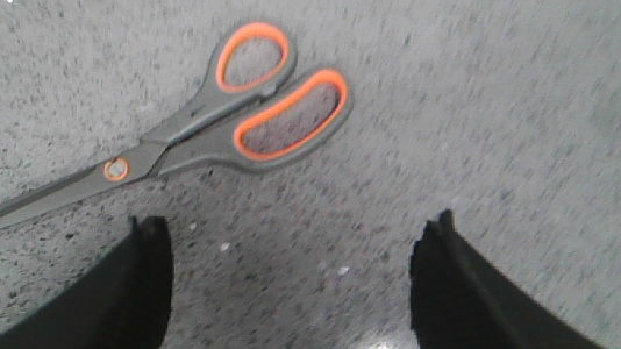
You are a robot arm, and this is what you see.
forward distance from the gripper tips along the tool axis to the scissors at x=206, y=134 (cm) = 15.2
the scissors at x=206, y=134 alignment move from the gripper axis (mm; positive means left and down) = +41, +40
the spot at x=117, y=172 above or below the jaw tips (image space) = above
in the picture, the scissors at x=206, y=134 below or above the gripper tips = above
